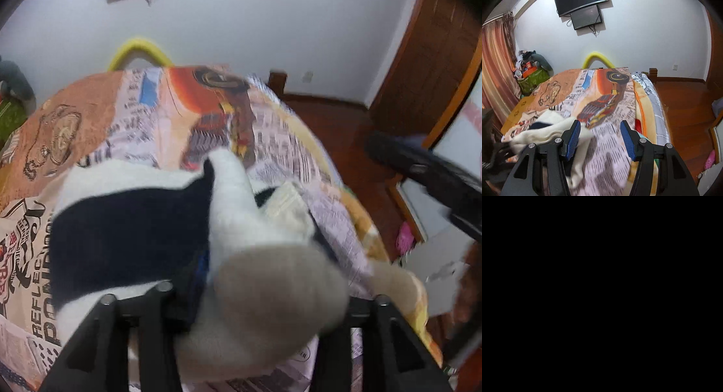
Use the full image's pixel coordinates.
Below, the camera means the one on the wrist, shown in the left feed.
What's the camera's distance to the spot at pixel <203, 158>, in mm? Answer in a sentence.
The distance from the camera to the spot at pixel <203, 158> is 250 mm.
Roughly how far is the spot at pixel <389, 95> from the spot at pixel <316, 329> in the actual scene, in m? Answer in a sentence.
The spot at pixel <389, 95> and the spot at pixel <316, 329> are 2.166 m apart.
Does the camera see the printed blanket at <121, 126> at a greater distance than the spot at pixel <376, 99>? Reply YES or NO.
NO
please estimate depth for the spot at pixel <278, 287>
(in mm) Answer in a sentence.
The depth of the spot at pixel <278, 287> is 68 mm.
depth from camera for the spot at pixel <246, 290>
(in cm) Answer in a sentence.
The camera sees the spot at pixel <246, 290> at a depth of 7.2 cm.
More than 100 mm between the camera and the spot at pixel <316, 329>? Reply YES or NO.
NO
